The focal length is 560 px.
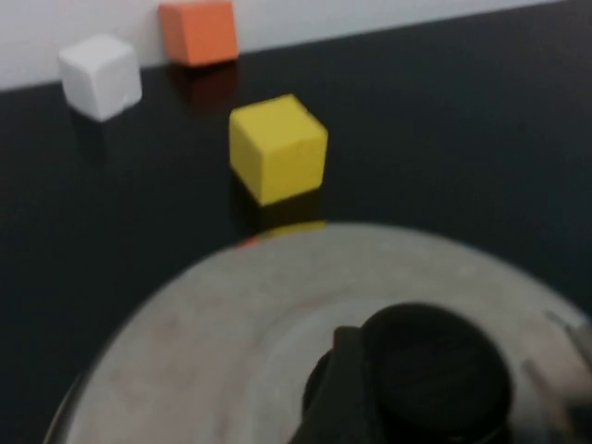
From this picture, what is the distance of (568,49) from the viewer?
0.476 metres

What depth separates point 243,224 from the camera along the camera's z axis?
0.311 metres

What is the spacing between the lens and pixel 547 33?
49.8cm

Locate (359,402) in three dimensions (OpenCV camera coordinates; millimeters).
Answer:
(10, 25, 81)

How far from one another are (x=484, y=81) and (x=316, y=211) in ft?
0.666

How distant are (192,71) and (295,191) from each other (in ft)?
0.559

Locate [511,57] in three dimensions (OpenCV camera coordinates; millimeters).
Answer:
(180, -141, 463)

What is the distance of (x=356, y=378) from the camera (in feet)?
0.290

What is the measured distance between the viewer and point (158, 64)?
1.464 ft

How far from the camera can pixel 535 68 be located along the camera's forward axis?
1.470ft

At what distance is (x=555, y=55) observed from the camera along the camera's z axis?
465mm

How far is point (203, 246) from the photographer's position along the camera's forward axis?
0.298 meters

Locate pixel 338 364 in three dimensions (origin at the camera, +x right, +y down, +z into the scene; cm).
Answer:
(0.8, 2.3, 9.4)

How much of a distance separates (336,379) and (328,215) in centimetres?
23.0

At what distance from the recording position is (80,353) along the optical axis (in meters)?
0.248
